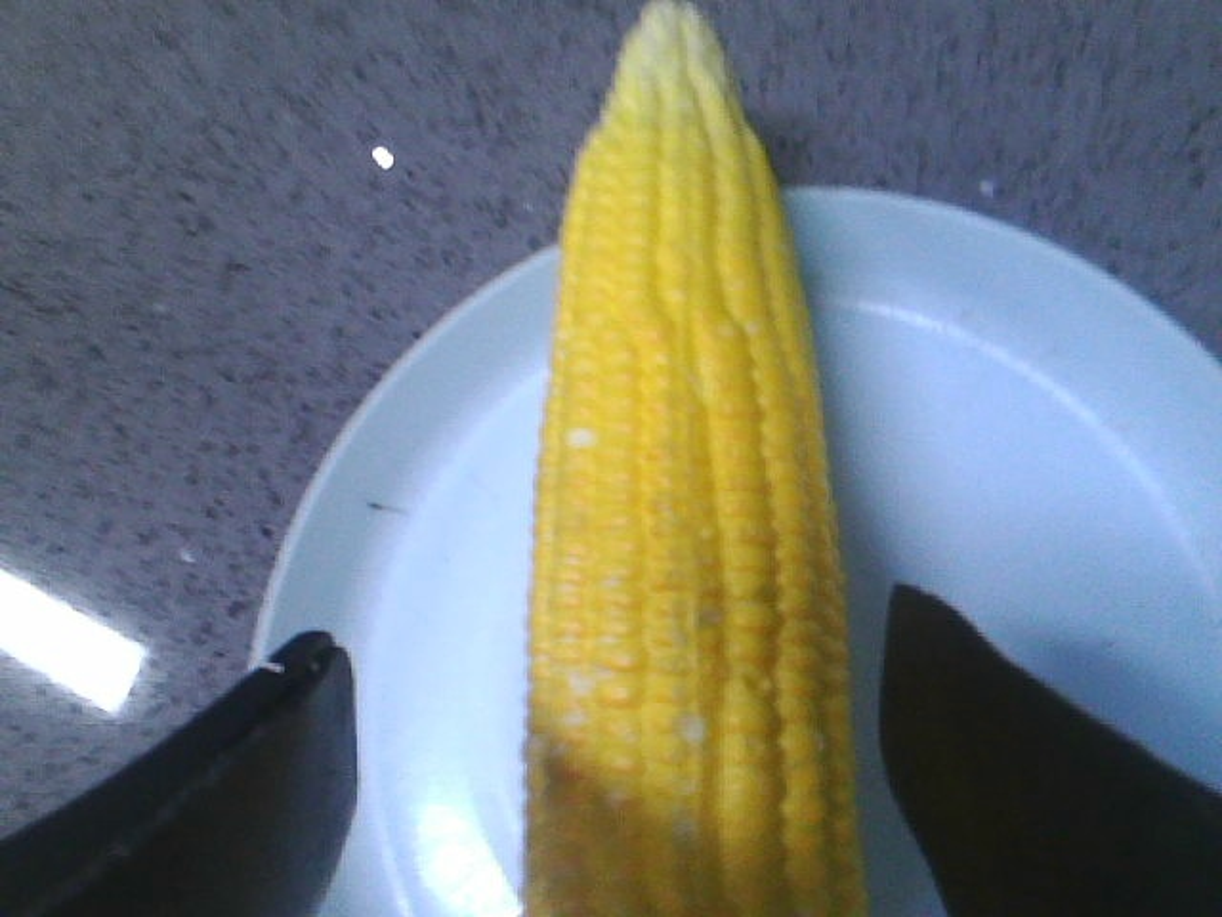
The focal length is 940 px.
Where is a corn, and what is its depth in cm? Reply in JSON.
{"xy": [690, 749], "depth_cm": 12.4}
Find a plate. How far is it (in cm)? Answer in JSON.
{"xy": [1024, 421], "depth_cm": 17.2}
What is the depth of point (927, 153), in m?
0.204
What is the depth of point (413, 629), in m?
0.193
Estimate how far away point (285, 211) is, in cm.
25.3
